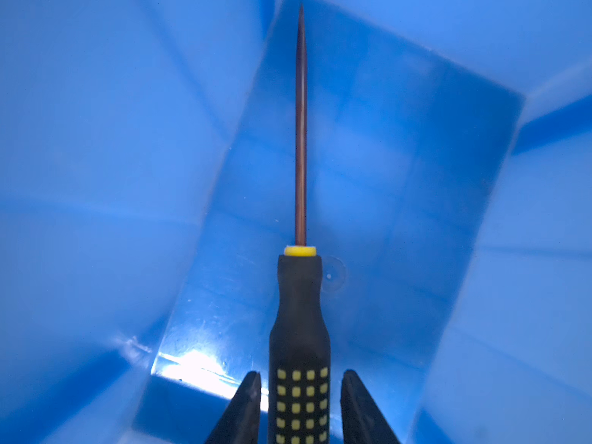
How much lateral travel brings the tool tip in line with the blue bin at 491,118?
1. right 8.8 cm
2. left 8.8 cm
1
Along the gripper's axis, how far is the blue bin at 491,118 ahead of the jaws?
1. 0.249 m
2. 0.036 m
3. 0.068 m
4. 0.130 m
3
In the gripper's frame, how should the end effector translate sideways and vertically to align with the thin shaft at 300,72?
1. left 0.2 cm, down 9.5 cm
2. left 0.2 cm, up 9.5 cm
2
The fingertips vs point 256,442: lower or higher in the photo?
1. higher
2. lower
1
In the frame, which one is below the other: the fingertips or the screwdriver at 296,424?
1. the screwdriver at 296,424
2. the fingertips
1
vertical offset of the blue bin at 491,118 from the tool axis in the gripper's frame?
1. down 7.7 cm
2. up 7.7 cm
2
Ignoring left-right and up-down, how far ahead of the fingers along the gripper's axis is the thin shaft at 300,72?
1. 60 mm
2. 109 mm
1
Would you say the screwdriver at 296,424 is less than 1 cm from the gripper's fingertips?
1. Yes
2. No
2
